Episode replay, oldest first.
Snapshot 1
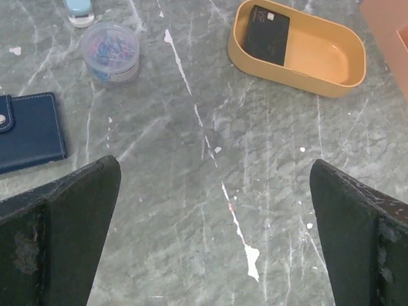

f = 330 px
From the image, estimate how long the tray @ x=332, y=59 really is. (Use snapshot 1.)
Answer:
about 19.3 centimetres
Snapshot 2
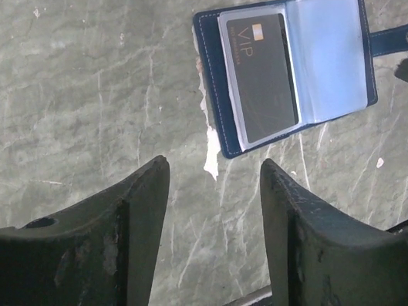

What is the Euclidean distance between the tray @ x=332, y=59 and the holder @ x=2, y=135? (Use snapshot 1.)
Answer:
about 42.8 centimetres
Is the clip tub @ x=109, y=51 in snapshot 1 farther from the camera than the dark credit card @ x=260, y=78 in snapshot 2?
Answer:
yes
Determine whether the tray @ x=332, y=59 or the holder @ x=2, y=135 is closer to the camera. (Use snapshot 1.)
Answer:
the holder
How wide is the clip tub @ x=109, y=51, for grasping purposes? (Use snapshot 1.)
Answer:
about 5.9 centimetres
